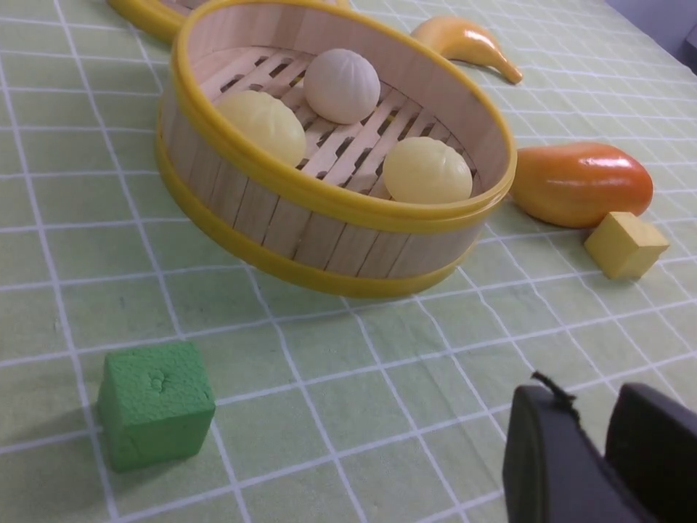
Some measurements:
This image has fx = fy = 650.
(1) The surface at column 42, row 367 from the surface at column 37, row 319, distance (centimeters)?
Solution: Straight line: 2.5 cm.
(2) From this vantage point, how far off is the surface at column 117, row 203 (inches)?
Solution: Approximately 13.9 in.
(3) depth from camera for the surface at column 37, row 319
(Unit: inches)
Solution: 11.3 in from the camera.
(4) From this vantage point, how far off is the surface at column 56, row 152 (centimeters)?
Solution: Close to 36.1 cm.
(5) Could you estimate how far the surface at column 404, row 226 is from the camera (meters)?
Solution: Looks like 0.337 m.
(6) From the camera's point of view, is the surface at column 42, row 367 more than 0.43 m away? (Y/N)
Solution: N
